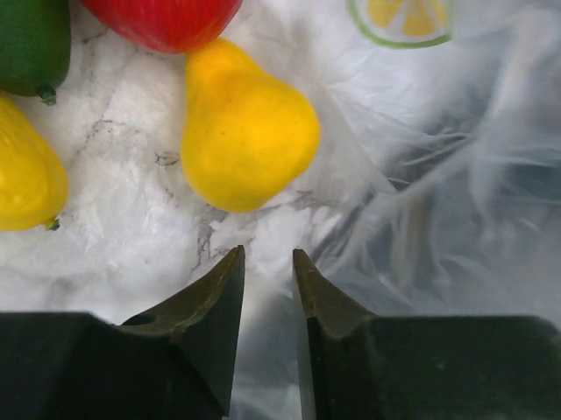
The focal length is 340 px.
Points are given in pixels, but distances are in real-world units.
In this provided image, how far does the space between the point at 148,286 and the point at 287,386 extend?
0.151m

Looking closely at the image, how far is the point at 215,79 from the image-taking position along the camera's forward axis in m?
0.158

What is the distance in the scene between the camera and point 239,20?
0.197 meters

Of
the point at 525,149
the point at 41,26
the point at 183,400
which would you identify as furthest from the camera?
the point at 525,149

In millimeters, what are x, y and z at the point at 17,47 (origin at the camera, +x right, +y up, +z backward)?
(-97, 61, -124)

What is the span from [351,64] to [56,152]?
0.191 metres

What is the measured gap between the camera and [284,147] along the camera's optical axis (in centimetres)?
15.5

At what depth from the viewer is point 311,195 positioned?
25.1 centimetres

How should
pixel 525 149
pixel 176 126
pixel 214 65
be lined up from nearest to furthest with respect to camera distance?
1. pixel 214 65
2. pixel 176 126
3. pixel 525 149

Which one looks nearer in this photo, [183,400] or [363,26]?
[183,400]

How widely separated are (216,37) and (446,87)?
21.3cm

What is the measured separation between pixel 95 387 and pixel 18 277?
0.180 m

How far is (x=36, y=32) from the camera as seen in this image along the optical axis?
0.127m

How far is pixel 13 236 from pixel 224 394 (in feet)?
0.471

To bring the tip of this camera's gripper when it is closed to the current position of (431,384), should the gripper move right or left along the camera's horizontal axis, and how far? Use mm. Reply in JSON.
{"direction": "right", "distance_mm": 19}

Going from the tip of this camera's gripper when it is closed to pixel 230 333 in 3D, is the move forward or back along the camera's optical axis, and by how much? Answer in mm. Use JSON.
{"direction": "back", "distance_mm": 36}

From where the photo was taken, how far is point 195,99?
16.1cm

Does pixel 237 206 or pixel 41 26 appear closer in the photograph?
pixel 41 26

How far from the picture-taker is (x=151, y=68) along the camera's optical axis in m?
0.182

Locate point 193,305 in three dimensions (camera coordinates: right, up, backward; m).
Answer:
(-0.022, -0.023, -0.085)

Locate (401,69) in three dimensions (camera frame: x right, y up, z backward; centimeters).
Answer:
(9.1, 11.1, -26.1)

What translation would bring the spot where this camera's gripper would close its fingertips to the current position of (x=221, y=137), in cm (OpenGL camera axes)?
(-2.1, 5.2, -0.2)

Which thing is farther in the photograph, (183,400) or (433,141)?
(433,141)

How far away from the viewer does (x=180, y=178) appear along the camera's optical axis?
203 millimetres

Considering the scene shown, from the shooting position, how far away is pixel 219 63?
0.529ft

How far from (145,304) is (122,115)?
11.2 centimetres

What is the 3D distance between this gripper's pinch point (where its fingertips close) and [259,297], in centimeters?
11.0
